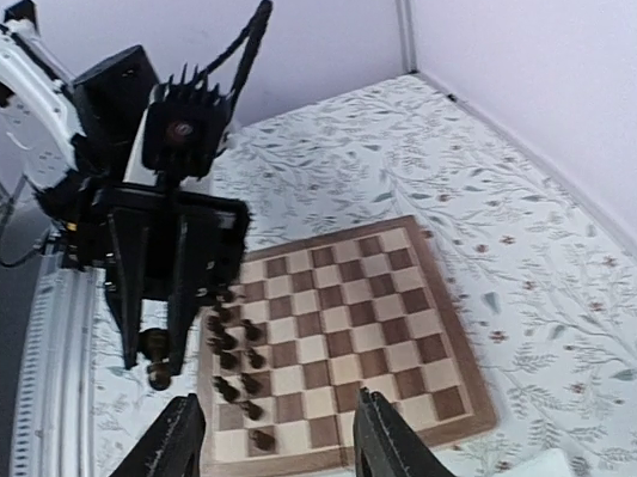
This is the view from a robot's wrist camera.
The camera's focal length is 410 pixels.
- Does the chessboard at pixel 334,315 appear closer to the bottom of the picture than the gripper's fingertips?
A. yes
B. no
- B. no
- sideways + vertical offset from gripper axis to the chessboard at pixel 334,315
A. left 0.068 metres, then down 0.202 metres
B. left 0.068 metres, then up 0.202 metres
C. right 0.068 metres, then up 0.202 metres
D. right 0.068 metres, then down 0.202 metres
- D. right 0.068 metres, then down 0.202 metres
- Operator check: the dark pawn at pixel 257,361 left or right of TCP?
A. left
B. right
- A. left
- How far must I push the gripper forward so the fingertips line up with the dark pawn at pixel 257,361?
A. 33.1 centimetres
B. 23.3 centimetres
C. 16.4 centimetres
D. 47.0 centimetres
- B. 23.3 centimetres
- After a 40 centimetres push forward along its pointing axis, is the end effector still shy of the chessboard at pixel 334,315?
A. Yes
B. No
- B. No
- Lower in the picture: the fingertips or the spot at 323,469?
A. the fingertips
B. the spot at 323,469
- B. the spot at 323,469
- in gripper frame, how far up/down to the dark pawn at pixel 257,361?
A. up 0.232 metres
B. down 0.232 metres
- B. down 0.232 metres
